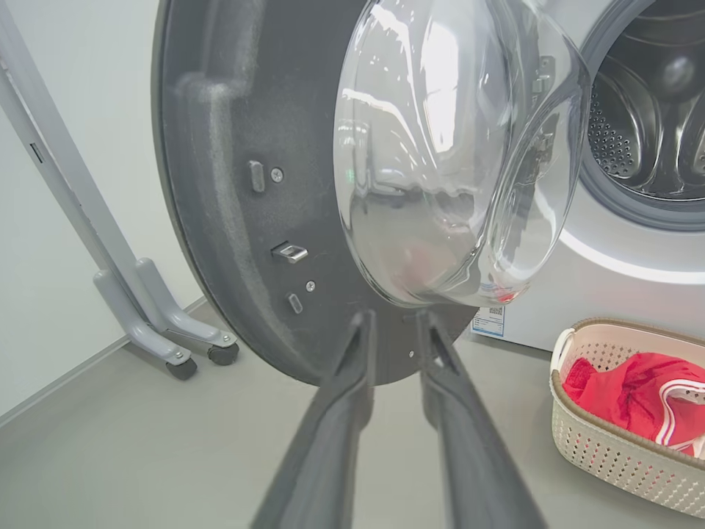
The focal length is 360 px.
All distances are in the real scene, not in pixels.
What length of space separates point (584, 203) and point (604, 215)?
0.03m

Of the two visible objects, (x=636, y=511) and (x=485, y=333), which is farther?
(x=485, y=333)

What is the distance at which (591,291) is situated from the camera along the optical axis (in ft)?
1.72

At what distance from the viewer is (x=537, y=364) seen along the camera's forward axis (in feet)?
2.08

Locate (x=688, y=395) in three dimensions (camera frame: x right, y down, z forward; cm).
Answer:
(41.9, 16.6, 40.6)

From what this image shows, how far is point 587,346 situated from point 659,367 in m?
0.10

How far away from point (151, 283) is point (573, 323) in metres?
0.84

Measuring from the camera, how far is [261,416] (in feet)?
2.12

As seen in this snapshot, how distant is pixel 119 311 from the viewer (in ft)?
2.72

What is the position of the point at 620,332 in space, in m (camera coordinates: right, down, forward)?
(0.407, 0.105, 0.512)

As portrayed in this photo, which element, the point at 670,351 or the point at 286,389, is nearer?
the point at 670,351

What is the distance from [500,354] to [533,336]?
0.234ft

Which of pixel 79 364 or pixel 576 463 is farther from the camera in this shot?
pixel 79 364

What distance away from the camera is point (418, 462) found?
20.68 inches

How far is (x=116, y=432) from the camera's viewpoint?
2.197 ft

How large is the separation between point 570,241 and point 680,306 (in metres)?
0.17

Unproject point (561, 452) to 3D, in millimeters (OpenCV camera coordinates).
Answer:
(289, 262, 476)

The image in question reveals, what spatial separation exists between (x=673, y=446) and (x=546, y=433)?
0.16m

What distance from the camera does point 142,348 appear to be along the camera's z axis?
32.63 inches

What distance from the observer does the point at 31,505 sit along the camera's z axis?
570mm

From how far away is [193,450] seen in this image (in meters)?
0.61
